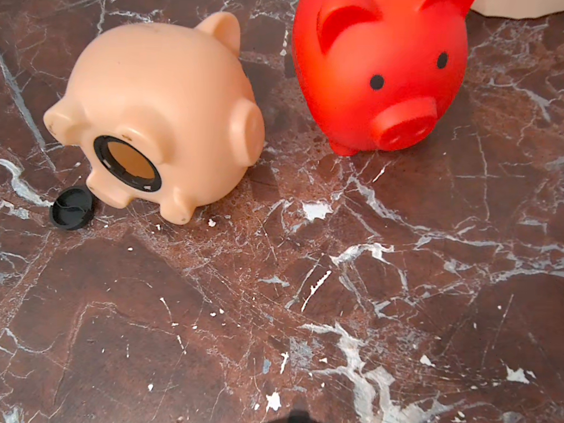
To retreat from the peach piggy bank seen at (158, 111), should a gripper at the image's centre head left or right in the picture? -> Right.
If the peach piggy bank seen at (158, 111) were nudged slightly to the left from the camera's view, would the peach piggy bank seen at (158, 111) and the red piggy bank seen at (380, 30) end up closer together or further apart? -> Further apart.
